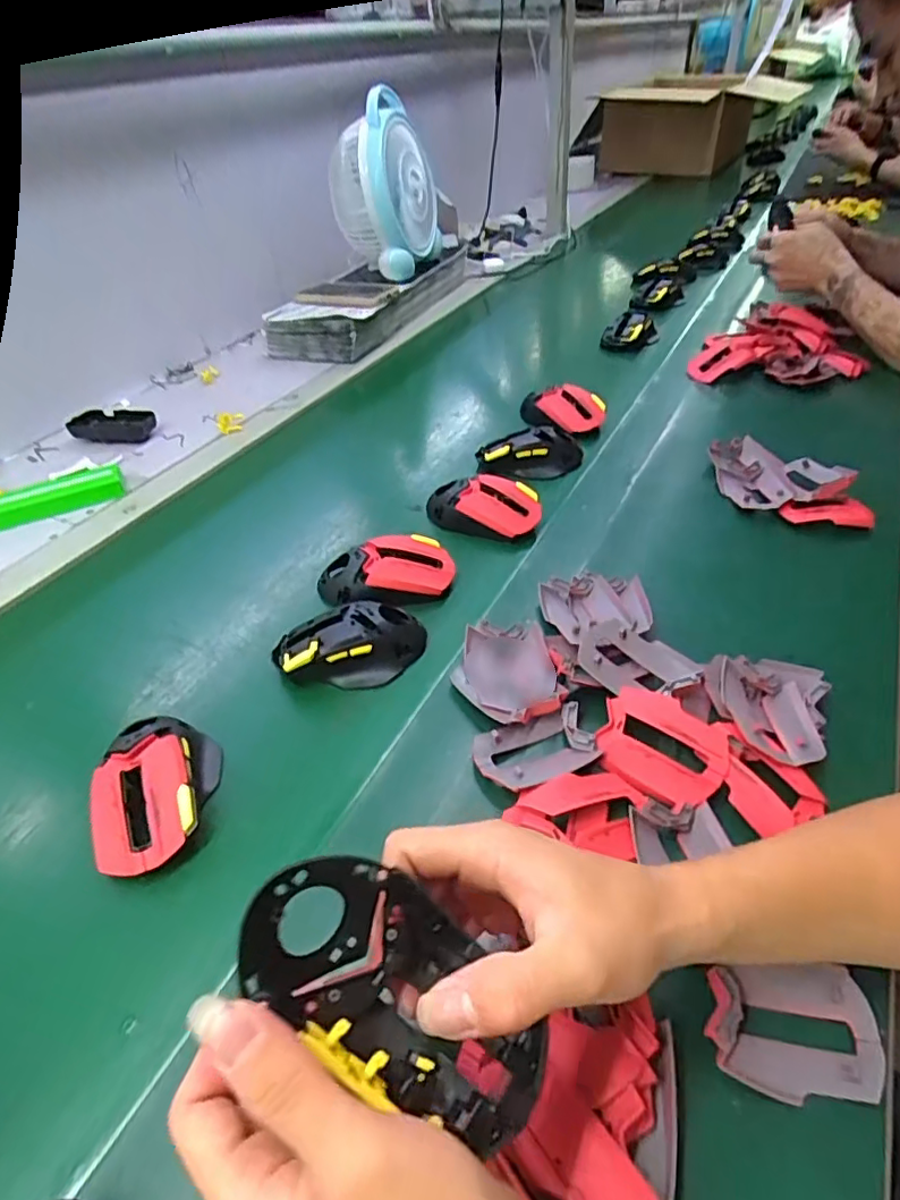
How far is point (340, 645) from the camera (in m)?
0.478
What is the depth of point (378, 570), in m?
0.535
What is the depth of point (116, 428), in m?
0.802
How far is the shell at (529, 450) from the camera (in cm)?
71.5
